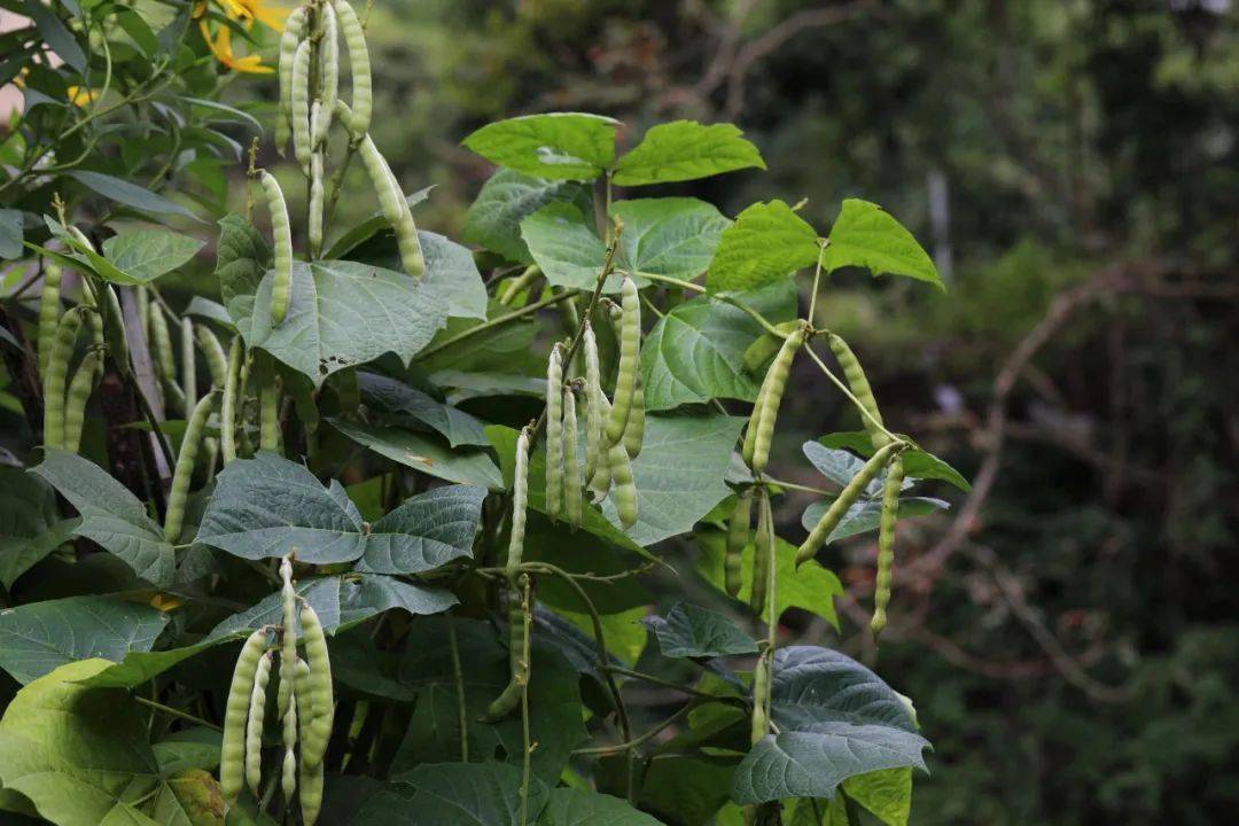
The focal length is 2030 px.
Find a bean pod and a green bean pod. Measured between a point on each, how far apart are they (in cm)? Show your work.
Bean pod: at (844, 503), depth ~ 115.9 cm
Green bean pod: at (886, 543), depth ~ 116.6 cm
Difference across the image ~ 3.4 cm
Depth difference = 116.6 - 115.9 = 0.7 cm
Straight-line distance = sqrt(difference across the image**2 + depth difference**2) = sqrt(3.4**2 + 0.7**2) = 3.5 cm
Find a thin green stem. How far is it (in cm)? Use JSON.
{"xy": [176, 712], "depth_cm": 111.3}
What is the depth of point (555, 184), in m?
1.38
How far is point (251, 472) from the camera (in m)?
1.11
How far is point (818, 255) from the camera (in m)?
1.24
